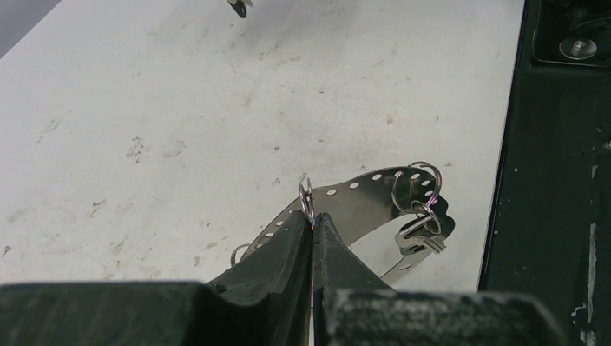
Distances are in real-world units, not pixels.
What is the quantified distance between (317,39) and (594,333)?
1.212 feet

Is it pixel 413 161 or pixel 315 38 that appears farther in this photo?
pixel 315 38

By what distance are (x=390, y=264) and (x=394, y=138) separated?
0.379 ft

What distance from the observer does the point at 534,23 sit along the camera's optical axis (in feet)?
1.196

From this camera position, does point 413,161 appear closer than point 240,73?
Yes

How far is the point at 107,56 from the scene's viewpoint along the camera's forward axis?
52.1 centimetres

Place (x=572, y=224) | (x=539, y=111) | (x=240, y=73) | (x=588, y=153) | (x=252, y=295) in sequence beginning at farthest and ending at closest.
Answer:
(x=240, y=73) > (x=539, y=111) > (x=588, y=153) > (x=572, y=224) > (x=252, y=295)

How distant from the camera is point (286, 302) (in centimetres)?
7.5

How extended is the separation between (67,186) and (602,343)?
1.568ft

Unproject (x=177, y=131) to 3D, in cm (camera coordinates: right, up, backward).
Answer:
(-13.6, 4.4, -40.7)

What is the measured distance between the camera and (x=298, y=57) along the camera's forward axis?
16.68 inches

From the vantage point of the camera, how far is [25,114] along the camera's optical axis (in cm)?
49.3

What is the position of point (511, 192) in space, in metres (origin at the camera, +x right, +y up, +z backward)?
(0.159, -0.015, -0.281)

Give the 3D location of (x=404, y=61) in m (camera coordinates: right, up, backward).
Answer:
(0.102, 0.115, -0.381)

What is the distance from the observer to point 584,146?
0.931 feet

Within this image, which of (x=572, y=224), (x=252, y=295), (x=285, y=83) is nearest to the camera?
(x=252, y=295)

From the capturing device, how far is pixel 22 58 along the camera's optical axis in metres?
0.571

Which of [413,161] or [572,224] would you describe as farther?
[413,161]

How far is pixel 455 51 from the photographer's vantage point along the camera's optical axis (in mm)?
372

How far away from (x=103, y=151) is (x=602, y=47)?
50.7 centimetres

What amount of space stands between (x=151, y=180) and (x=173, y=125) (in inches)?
2.71

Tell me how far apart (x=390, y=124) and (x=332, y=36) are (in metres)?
0.148

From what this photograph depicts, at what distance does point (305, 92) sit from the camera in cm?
39.2
